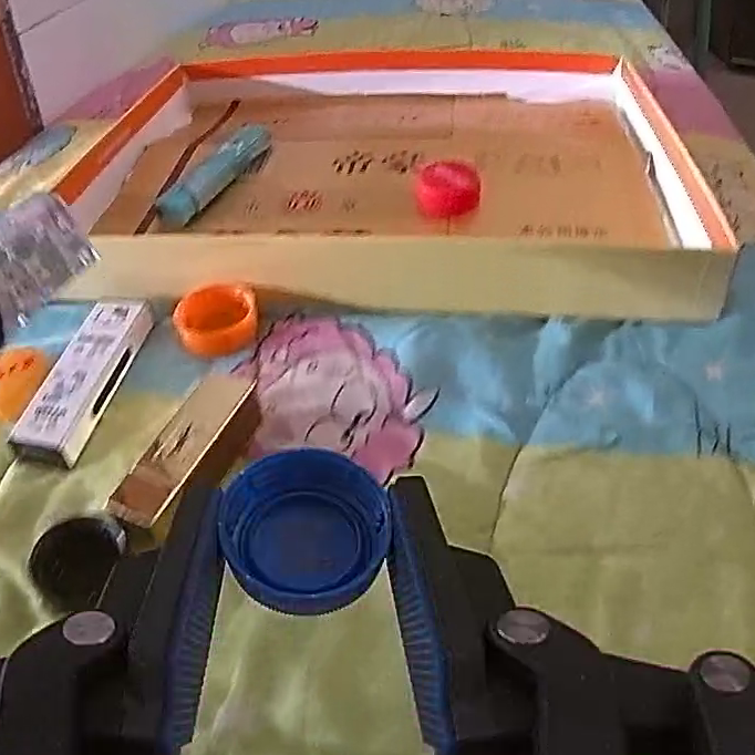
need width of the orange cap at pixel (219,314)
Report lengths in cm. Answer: 3 cm
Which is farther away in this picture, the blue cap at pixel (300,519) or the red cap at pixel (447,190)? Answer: the red cap
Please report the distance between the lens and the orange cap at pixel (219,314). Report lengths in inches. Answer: 10 in
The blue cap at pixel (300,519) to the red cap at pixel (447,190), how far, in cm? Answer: 21 cm
